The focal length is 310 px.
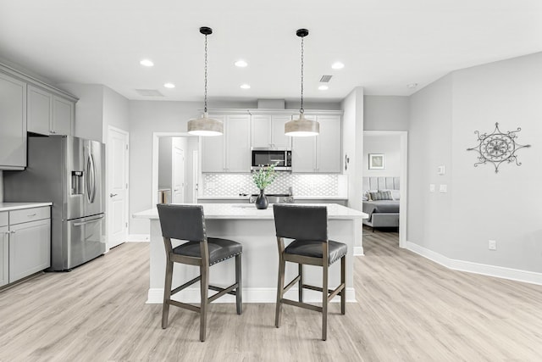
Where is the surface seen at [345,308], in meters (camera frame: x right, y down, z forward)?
(0.66, 1.13, 2.73)

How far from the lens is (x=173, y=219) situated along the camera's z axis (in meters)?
2.39

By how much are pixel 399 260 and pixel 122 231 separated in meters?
4.68

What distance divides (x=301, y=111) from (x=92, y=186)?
3155mm

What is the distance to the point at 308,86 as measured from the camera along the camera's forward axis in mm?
4906

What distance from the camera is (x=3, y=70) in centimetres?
346

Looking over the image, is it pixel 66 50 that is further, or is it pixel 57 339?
pixel 66 50

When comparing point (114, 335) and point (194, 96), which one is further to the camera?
point (194, 96)

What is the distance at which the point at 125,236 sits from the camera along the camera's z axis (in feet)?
18.5

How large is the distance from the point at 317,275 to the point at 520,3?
296 centimetres

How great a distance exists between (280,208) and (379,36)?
2.19 meters

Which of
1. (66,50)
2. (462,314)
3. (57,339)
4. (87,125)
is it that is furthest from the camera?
(87,125)

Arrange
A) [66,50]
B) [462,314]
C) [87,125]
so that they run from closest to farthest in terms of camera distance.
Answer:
1. [462,314]
2. [66,50]
3. [87,125]

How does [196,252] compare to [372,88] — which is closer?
[196,252]

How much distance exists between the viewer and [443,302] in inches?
119

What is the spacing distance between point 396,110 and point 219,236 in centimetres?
409

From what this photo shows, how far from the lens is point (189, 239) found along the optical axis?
235 centimetres

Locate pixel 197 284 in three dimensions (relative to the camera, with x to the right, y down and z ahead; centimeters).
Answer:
(-71, 100, 297)

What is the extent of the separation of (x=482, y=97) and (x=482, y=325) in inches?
113

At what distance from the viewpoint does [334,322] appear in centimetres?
259

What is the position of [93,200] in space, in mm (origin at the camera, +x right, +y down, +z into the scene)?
(-2519, 277, 4371)

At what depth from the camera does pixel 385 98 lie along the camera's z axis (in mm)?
5441

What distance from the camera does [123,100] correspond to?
553cm
